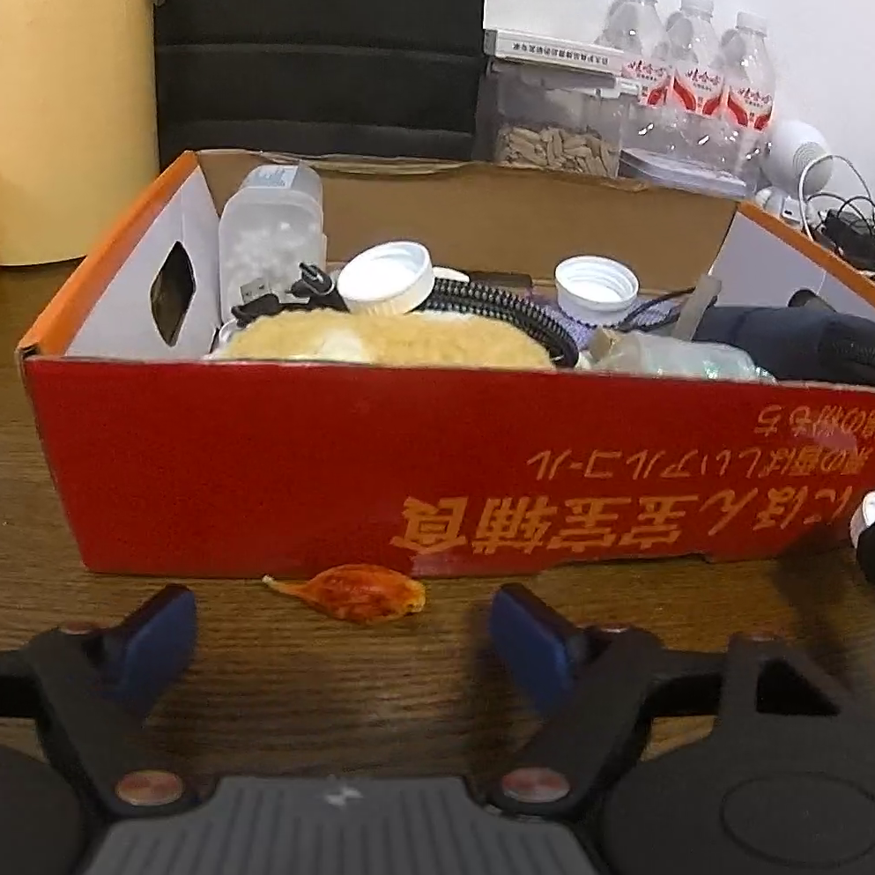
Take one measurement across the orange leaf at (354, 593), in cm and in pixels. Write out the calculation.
Actual size ≈ 3.6 cm
Opposite edges: (286, 593), (425, 593)
Size in pixels = 425 - 286 = 139 px
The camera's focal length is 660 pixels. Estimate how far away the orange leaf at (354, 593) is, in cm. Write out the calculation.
Distance = focal length · actual size / size in pixels = 660 · 3.6 / 139 = 17.1 cm
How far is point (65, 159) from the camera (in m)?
0.339
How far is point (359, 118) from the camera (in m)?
0.460
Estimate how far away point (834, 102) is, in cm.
50.9
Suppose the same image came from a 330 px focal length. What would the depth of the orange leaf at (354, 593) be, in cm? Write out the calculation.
Distance = focal length · actual size / size in pixels = 330 · 3.6 / 139 = 8.5 cm
